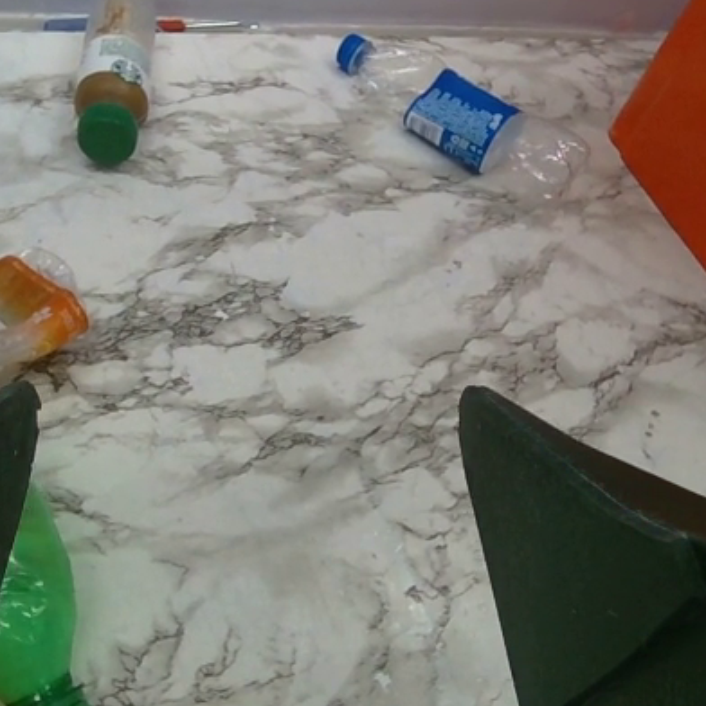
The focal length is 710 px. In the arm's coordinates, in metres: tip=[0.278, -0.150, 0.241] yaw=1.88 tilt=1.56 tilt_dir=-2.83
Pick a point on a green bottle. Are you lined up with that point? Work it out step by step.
Green bottle: pixel (27, 654)
Where the gripper would land if lowered straight down: (161, 663)
Offset right in the picture: about -0.055 m
Offset up in the picture: about -0.008 m
Picture right, in the arm's axes = (cos(yaw), sin(yaw)) = (cos(1.88), sin(1.88)) = (-0.304, 0.953)
Picture up, in the arm's axes = (-sin(yaw), cos(yaw)) = (-0.953, -0.304)
Move = offset right * picture right + offset up * picture up = -0.055 * (-0.304, 0.953) + (-0.008) * (-0.953, -0.304) = (0.024, -0.050) m
Target = tip + move = (0.278, -0.150) + (0.024, -0.050) = (0.302, -0.200) m
Distance to move = sqrt(0.024^2 + (-0.050)^2) = 0.055 m
Lined up (within 0.02 m)? 0.055 >= 0.02, so no
